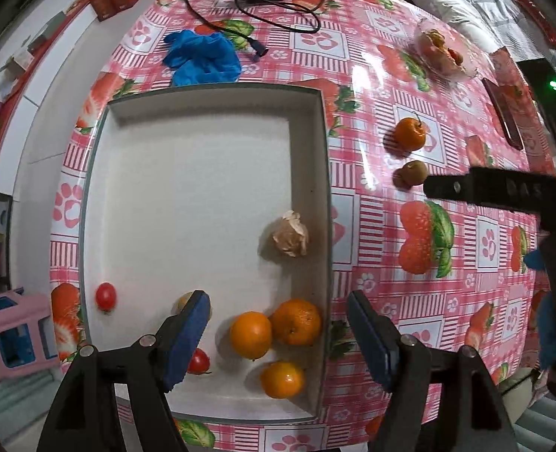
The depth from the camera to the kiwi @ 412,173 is 19.1 centimetres.
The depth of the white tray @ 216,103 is 18.9 centimetres.
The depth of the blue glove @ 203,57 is 19.2 centimetres.
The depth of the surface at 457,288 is 20.0 centimetres.
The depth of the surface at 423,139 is 18.8 centimetres.
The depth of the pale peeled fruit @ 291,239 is 16.6 centimetres.
